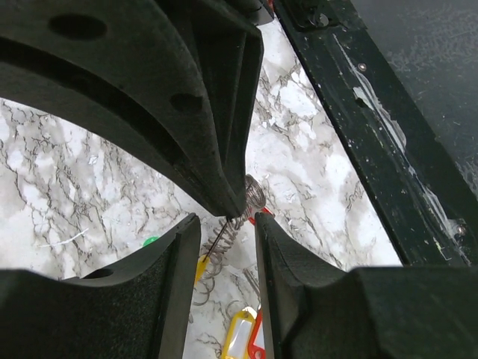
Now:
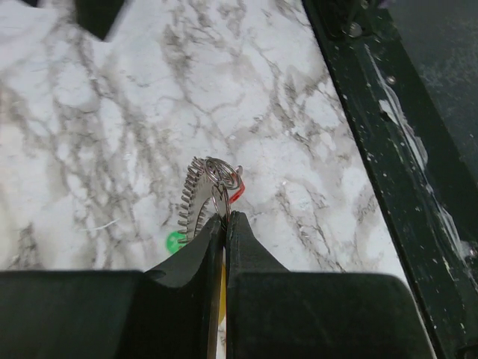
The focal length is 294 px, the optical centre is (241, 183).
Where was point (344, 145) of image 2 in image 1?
[324, 133]
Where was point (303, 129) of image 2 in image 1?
[281, 120]
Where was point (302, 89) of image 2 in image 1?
[275, 80]
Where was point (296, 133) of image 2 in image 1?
[274, 124]
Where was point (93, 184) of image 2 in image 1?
[55, 193]
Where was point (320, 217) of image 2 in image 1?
[308, 208]
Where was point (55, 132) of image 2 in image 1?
[5, 139]
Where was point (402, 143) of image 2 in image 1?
[380, 128]
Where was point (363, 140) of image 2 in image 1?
[342, 128]
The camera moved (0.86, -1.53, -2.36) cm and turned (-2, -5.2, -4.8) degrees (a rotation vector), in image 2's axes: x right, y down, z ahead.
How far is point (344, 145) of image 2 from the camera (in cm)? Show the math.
In image 1: (324, 133)
Lens distortion: small
With the camera's turn undone = (324, 133) rotated by (2, 5.2, 4.8) degrees = (359, 129)
Shift in y = 129 - 145 = -16 px
Pixels from centre = 129 - 183 = -54 px
Depth = (focal length × move down - pixels from centre × move ahead) / shift = (294 × (-1.53) - (-54) × (-2.36)) / (-16) = (-449.82 - 127.44) / (-16) = -577.26 / (-16) = 36.1 cm
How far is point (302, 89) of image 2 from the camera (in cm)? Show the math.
In image 1: (275, 80)
Lens distortion: small
With the camera's turn undone = (275, 80) rotated by (2, 5.2, 4.8) degrees = (312, 71)
Shift in y = 71 - 89 = -18 px
Pixels from centre = 71 - 183 = -112 px
Depth = (focal length × move down - pixels from centre × move ahead) / shift = (294 × (-1.53) - (-112) × (-2.36)) / (-18) = (-449.82 - 264.32) / (-18) = -714.14 / (-18) = 39.7 cm
